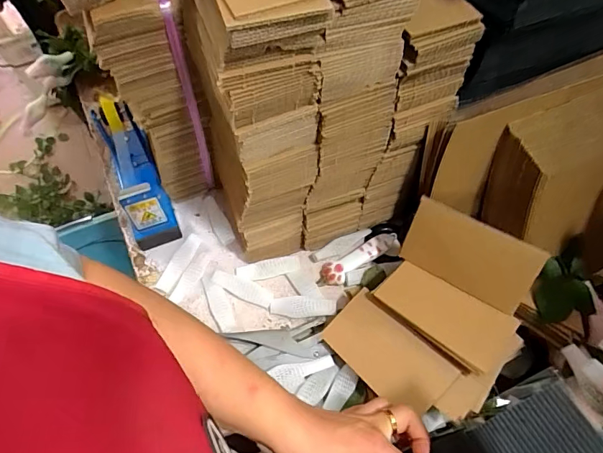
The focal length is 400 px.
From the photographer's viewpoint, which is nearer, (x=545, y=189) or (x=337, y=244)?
(x=545, y=189)

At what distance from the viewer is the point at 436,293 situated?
0.475 metres

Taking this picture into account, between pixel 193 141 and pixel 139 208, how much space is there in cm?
11.2

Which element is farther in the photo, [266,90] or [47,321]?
[266,90]

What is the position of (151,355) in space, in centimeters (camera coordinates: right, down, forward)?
(-8.2, 7.0, 22.0)

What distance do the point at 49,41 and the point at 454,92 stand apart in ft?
2.551

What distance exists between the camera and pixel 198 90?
0.474 metres

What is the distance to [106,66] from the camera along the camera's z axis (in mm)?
416

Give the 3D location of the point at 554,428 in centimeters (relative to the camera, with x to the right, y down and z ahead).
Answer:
(16.3, 13.1, 26.1)

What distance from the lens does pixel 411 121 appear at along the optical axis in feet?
1.436

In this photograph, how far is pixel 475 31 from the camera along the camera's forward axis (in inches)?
15.19

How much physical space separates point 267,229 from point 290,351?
15.1 centimetres

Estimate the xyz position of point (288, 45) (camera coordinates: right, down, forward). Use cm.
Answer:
(-1.0, -13.9, 31.3)

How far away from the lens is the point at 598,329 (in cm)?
45.5

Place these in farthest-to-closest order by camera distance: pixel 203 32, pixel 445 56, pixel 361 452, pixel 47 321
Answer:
pixel 445 56 > pixel 203 32 > pixel 361 452 > pixel 47 321

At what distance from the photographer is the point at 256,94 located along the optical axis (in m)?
0.332

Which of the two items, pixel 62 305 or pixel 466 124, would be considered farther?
pixel 466 124

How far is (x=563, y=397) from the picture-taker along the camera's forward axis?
26.7cm

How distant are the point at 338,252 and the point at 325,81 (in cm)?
27.6

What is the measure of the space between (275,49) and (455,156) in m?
0.260

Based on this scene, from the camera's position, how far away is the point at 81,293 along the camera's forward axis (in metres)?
0.202

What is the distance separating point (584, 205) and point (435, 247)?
189 millimetres

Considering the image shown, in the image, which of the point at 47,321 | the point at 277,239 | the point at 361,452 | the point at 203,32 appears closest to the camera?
the point at 47,321
